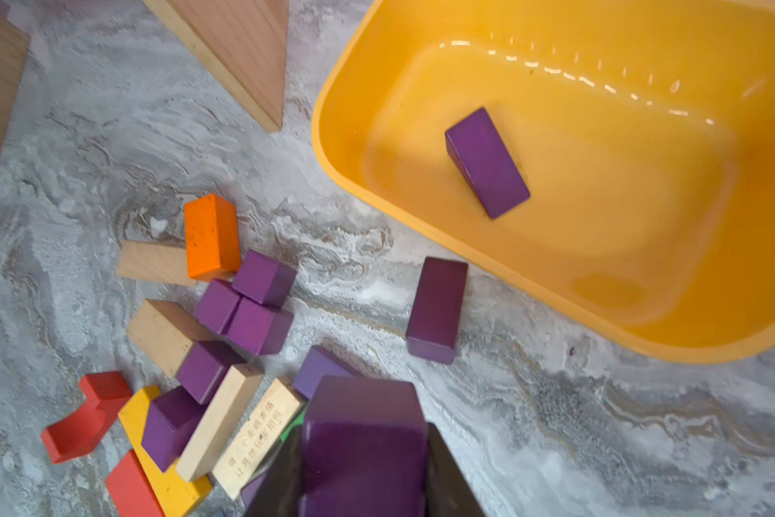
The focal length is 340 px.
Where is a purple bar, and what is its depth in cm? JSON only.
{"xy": [322, 363], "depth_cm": 23.0}
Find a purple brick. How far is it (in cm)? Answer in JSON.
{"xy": [436, 309], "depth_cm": 21.7}
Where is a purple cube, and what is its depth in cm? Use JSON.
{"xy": [474, 144], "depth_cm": 22.6}
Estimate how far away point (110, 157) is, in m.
0.360
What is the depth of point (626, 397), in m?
0.192
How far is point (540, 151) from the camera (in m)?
0.232
